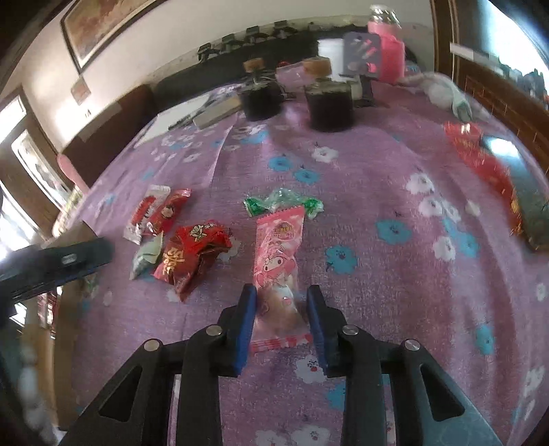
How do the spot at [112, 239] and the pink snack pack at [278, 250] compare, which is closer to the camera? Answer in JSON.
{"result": "pink snack pack at [278, 250]"}
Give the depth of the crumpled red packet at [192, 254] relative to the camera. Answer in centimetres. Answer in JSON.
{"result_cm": 14.6}
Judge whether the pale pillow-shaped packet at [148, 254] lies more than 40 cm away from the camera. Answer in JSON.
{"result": false}
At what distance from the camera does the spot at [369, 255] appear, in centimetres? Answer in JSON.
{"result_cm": 13.3}
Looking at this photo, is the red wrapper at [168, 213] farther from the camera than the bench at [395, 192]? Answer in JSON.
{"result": true}
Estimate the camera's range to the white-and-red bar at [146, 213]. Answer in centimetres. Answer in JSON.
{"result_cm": 20.7}
